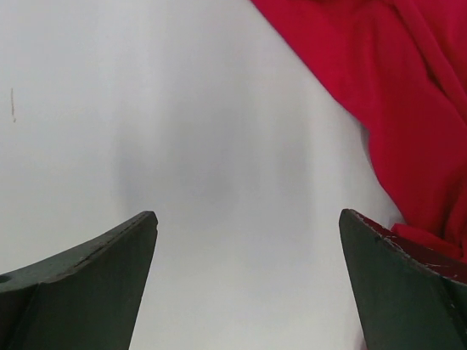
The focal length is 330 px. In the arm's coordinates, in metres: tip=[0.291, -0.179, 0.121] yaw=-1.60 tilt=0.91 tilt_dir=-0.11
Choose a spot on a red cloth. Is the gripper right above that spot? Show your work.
Red cloth: at (411, 48)
Where the gripper would land: (234, 205)
Offset right in the image ≈ 0.136 m
Offset up in the image ≈ 0.119 m
Image right, in the arm's axes = (cos(yaw), sin(yaw)) = (cos(-1.60), sin(-1.60)) = (-0.029, -1.000)
Image up, in the arm's axes = (-sin(yaw), cos(yaw)) = (1.000, -0.029)
Move = offset right * image right + offset up * image up = 0.136 * (-0.029, -1.000) + 0.119 * (1.000, -0.029) = (0.115, -0.139) m
Goal = tip + move = (0.291, -0.179) + (0.115, -0.139) = (0.406, -0.318) m
Distance to move = sqrt(0.115^2 + (-0.139)^2) = 0.180 m
Lined up (within 0.02 m)? 0.180 >= 0.02, so no
